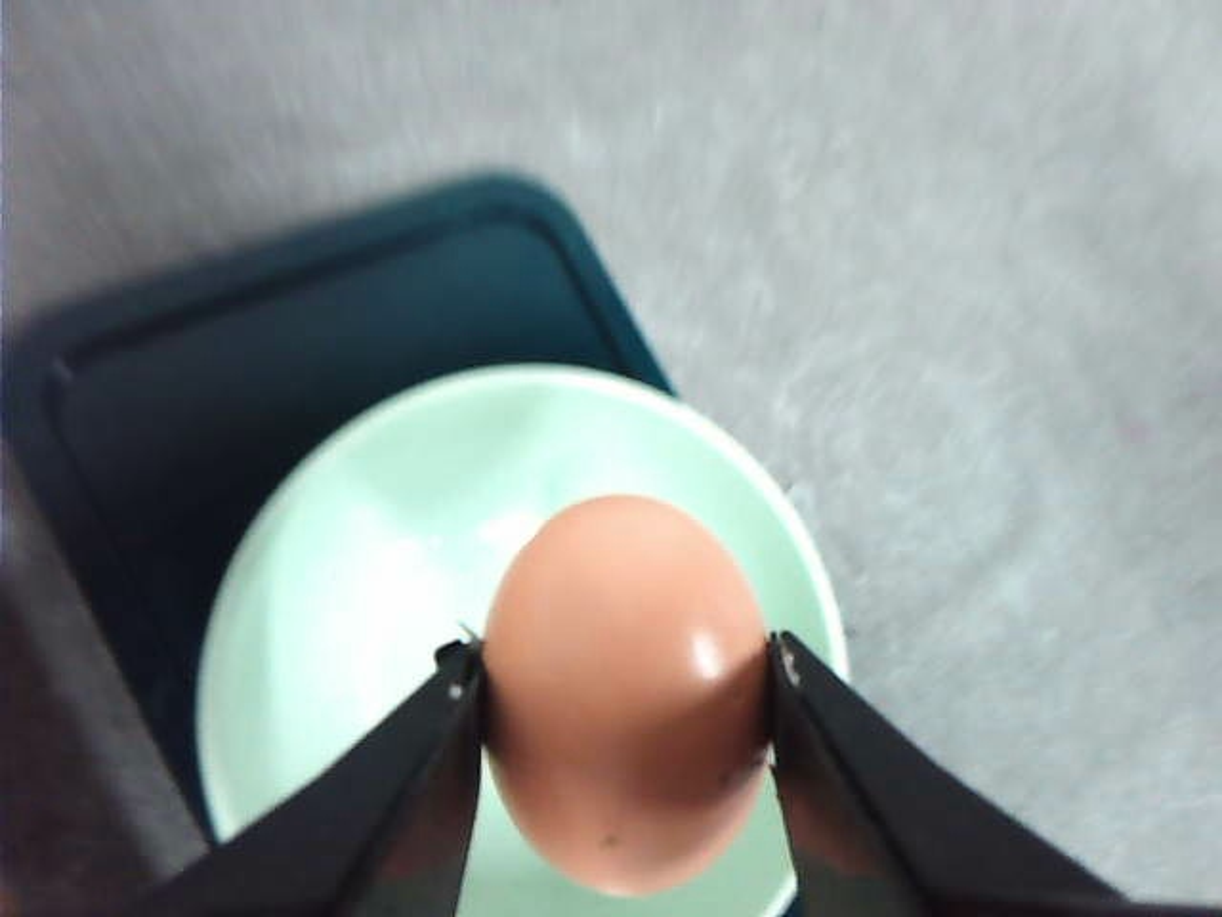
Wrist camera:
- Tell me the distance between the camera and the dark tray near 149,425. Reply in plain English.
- The depth of the dark tray near 149,425 is 221 millimeters.
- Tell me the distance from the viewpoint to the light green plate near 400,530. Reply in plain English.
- In this image, the depth of the light green plate near 400,530 is roughly 215 millimeters.
